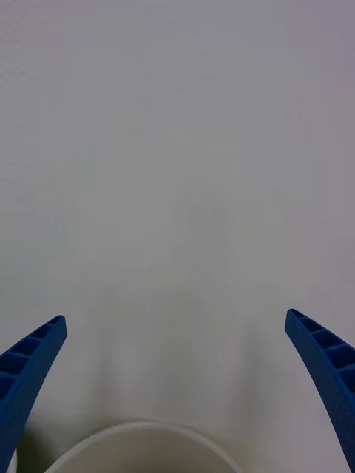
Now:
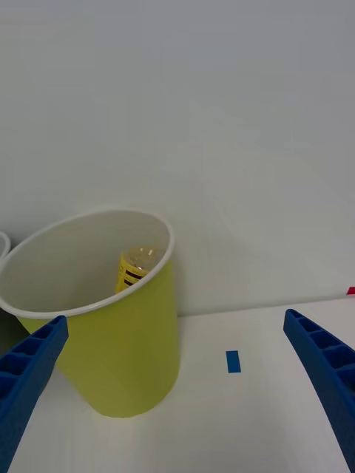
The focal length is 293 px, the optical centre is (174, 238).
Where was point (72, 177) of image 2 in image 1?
[139, 384]
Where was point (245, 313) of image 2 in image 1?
out of view
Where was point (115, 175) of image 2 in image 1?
[202, 400]
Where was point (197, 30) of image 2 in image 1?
out of view
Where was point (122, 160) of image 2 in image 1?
[220, 388]
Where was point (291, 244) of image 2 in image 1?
out of view
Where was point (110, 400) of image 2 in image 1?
out of view
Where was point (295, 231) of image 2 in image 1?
out of view
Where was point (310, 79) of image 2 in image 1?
out of view
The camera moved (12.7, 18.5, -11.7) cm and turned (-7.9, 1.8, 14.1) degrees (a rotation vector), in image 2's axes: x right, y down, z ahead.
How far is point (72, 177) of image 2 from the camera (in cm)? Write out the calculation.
In image 1: (139, 384)
Lens distortion: small
With the camera's turn undone = (139, 384) rotated by (7.9, -1.8, -14.1) degrees = (162, 342)
Disparity in y = 342 - 177 = 165 px
Pixels from centre = 342 - 238 = 104 px
Depth = (focal length × move down - pixels from centre × move ahead) / disparity = (293 × 18.5 - 104 × (-11.7)) / 165 = (5420.5 - (-1216.8)) / 165 = 6637.3 / 165 = 40.2 cm
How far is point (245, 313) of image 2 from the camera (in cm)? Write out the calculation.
In image 1: out of view, so can't triangulate
Estimated depth ≈ 51.2 cm
